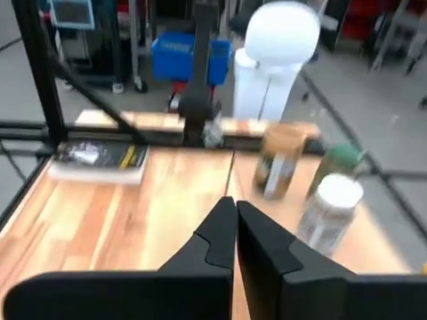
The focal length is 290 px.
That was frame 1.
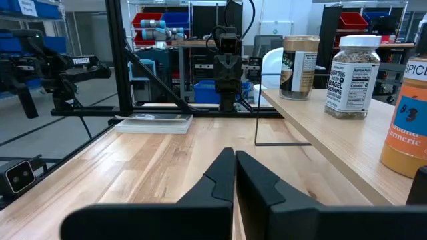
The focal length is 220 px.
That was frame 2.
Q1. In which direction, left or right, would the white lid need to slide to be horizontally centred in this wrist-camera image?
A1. left

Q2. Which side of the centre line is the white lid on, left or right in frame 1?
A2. right

